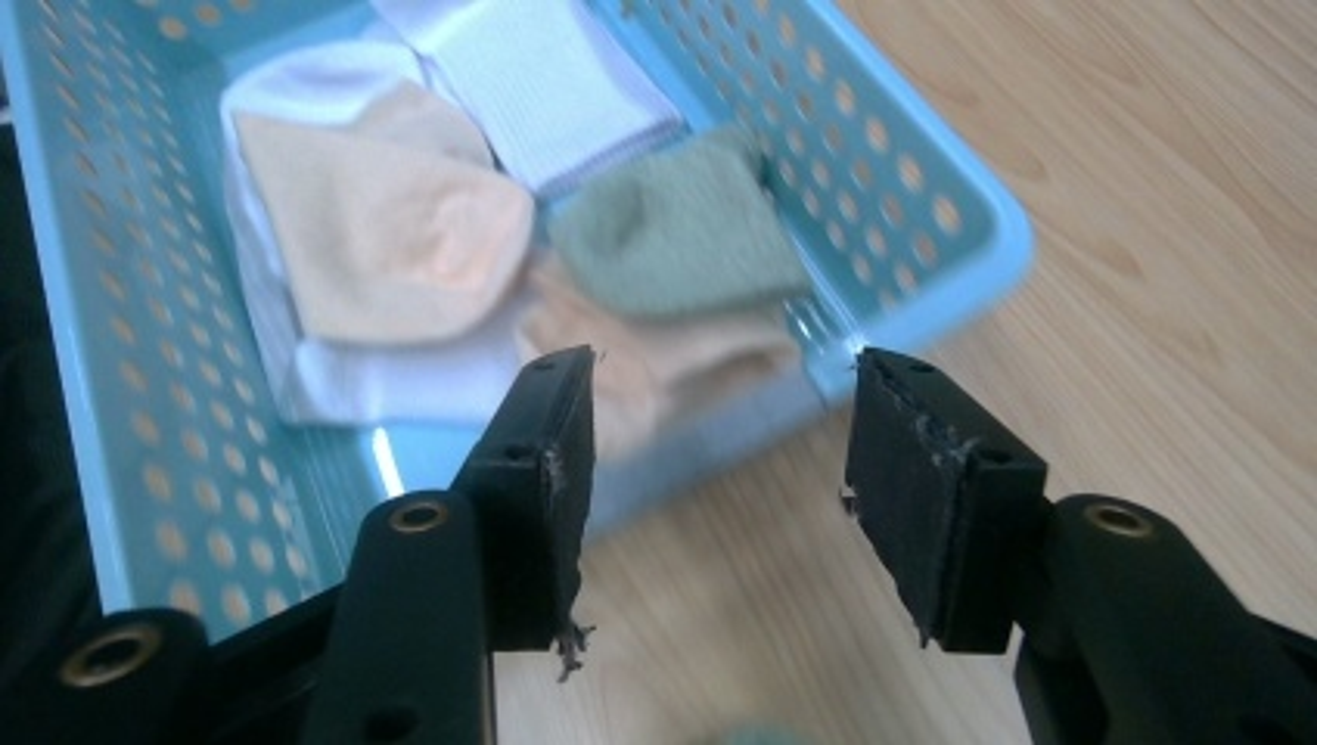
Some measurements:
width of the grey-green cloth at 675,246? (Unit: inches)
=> I'd put it at 2.6 in.
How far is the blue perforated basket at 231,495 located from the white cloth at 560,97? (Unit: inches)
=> ~7.3 in
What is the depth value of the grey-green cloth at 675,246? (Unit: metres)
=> Looks like 0.211 m.
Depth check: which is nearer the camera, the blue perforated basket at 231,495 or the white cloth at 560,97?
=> That's the blue perforated basket.
